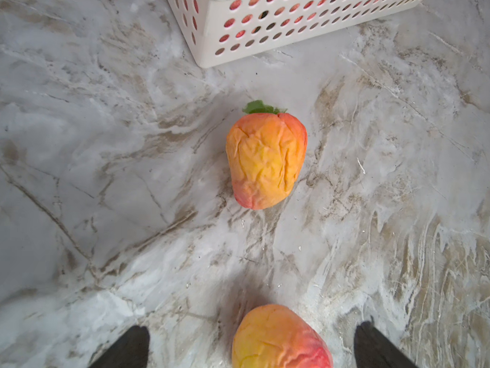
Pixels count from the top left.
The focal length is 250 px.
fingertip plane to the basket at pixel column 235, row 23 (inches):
6
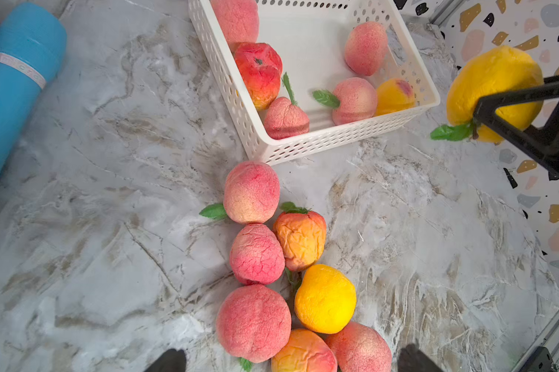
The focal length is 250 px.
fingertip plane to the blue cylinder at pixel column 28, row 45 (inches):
8
